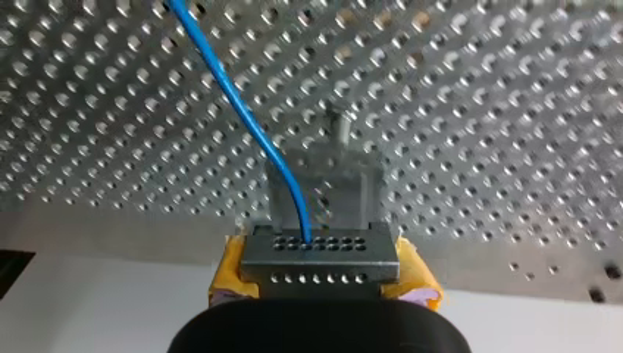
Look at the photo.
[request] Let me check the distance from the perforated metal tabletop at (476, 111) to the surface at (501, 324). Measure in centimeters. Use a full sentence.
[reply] The distance of the perforated metal tabletop at (476, 111) from the surface at (501, 324) is about 71.7 centimeters.
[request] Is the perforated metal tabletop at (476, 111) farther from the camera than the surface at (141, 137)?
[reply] nope
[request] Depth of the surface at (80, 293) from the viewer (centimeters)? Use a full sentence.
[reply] The distance between the lens and the surface at (80, 293) is 89.6 centimeters.
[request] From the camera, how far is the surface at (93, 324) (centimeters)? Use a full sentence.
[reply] Seen from the camera, the surface at (93, 324) lies at a depth of 84.4 centimeters.
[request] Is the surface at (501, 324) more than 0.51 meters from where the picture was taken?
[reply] yep
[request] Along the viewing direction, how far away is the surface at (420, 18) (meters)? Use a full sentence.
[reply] From where the picture was taken, the surface at (420, 18) is about 0.233 meters away.
